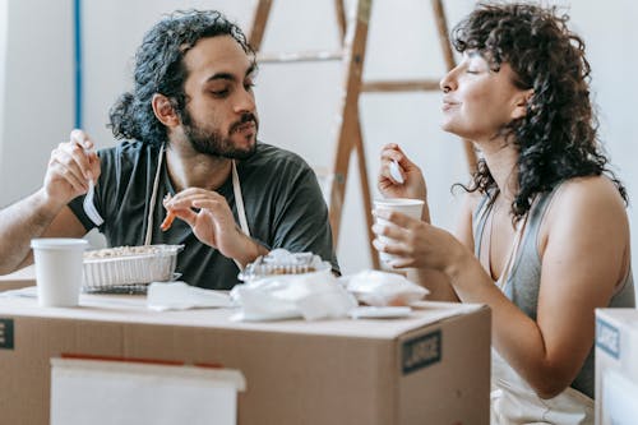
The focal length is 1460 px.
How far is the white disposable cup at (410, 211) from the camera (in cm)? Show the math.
Edges: (387, 198), (387, 267)
Actual size: about 10.5 cm
Size in pixels = 267 - 198 = 69 px
Depth = focal length * actual size / size in pixels = 1460 * 10.5 / 69 = 222.2 cm
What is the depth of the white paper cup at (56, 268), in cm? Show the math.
Edges: (59, 238), (59, 307)
Actual size: about 9.6 cm
Size in pixels = 307 - 238 = 69 px
Depth = focal length * actual size / size in pixels = 1460 * 9.6 / 69 = 203.1 cm
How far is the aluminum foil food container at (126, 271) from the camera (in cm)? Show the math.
Edges: (82, 271), (176, 264)
Actual size: about 14.4 cm
Size in pixels = sqrt((176 - 82)^2 + (271 - 264)^2) = 94 px
Depth = focal length * actual size / size in pixels = 1460 * 14.4 / 94 = 223.7 cm
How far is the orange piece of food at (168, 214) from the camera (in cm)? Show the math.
Edges: (169, 193), (165, 231)
Actual size: about 6.4 cm
Size in pixels = sqrt((169 - 165)^2 + (231 - 193)^2) = 38 px
Depth = focal length * actual size / size in pixels = 1460 * 6.4 / 38 = 245.9 cm
